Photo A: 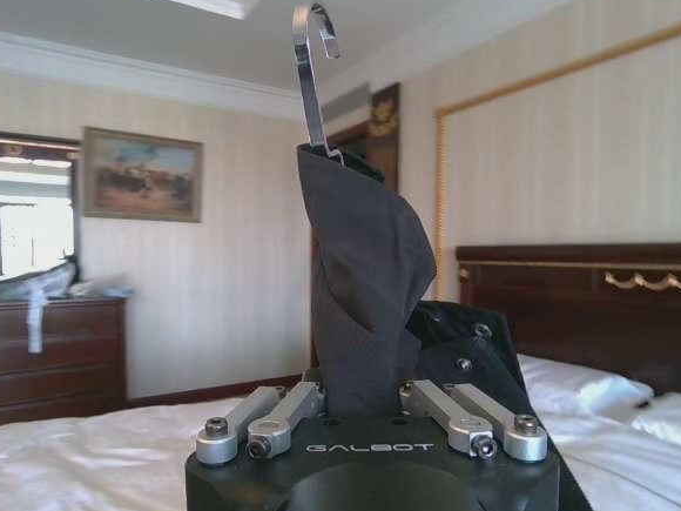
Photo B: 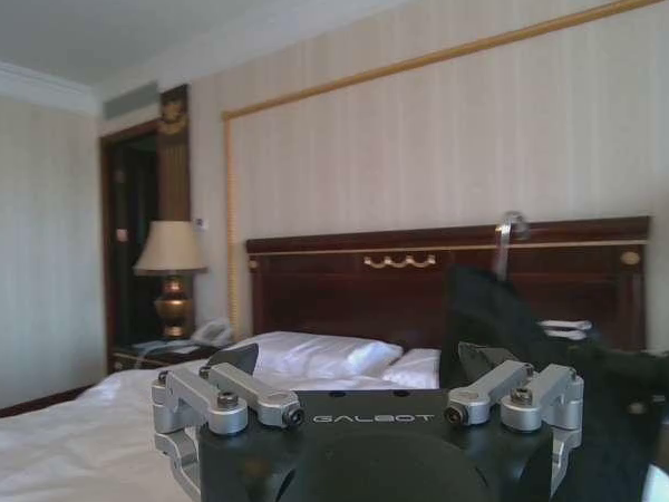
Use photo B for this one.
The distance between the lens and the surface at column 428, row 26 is 6.6 ft.
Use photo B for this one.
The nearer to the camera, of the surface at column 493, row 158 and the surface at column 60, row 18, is the surface at column 493, row 158.
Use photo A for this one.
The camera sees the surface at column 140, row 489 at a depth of 3.4 ft.
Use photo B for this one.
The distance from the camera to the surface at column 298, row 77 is 8.0 ft.
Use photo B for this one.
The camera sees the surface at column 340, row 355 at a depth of 6.2 ft.
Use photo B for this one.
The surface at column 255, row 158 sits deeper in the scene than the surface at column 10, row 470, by 5.2 ft.
